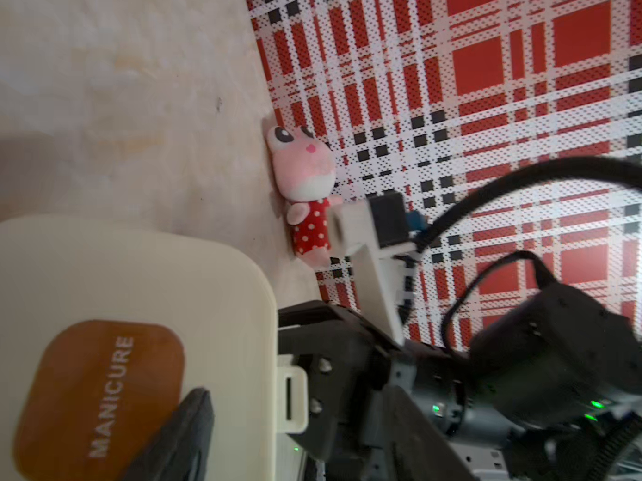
I'd like the distance from the camera to the spot at pixel x=391, y=63. Answer in a sentence.
From the viewpoint of this photo, the spot at pixel x=391, y=63 is 52.4 cm away.
Which of the two, the spot at pixel x=555, y=444 or the spot at pixel x=101, y=342, is further from the camera? Answer in a sentence.
Of the spot at pixel x=555, y=444 and the spot at pixel x=101, y=342, the one sitting further away is the spot at pixel x=555, y=444.
What's the distance from my viewpoint to the spot at pixel x=88, y=47? Answer in a sentence.
Looking through the camera, the spot at pixel x=88, y=47 is about 16.5 cm away.
depth from camera for the spot at pixel x=154, y=423
Answer in a sentence.
From where the picture was taken, the spot at pixel x=154, y=423 is about 9.0 cm away.
Compare the spot at pixel x=212, y=14 with the spot at pixel x=444, y=245: which one is closer to the camera? Answer in a sentence.
Of the spot at pixel x=444, y=245 and the spot at pixel x=212, y=14, the one nearer the lens is the spot at pixel x=212, y=14.
